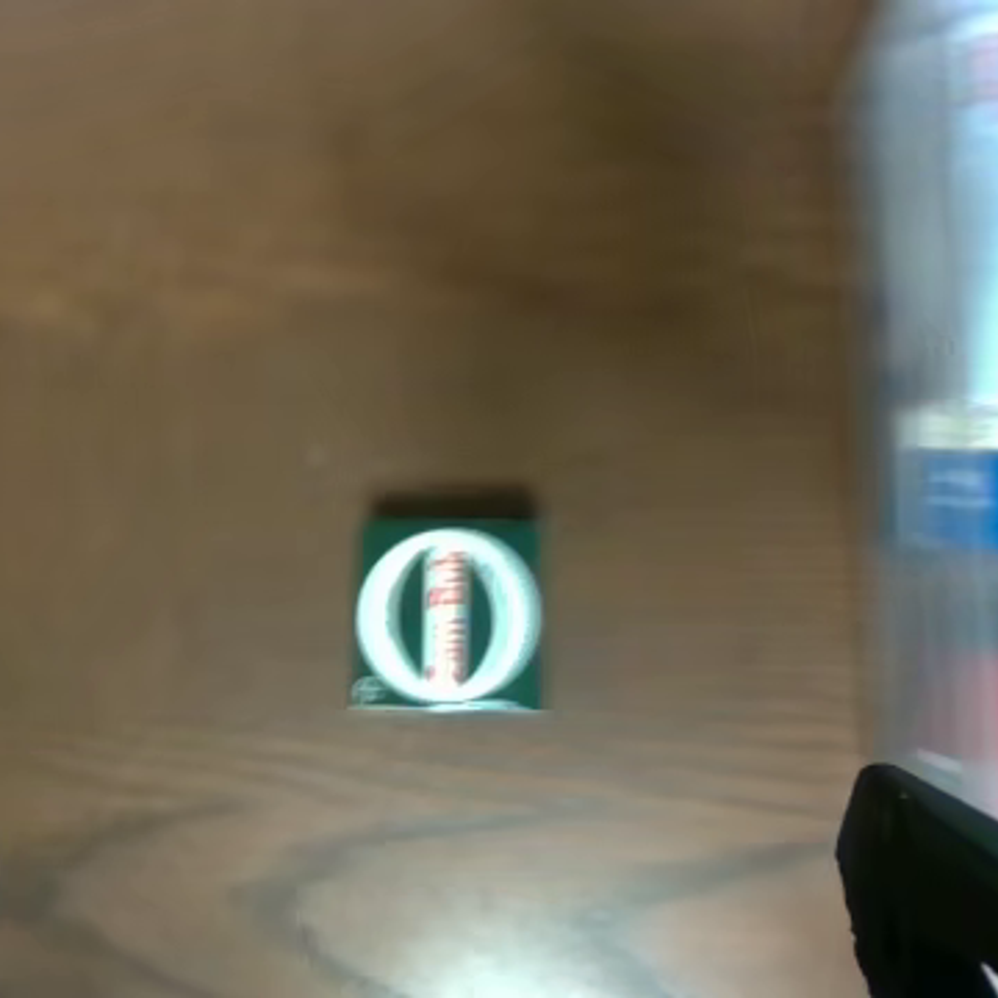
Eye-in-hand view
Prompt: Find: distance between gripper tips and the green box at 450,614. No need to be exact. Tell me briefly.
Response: Roughly 199 mm.

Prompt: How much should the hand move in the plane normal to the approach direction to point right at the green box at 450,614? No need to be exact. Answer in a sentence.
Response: Shift 19 mm to the right and 90 mm down.

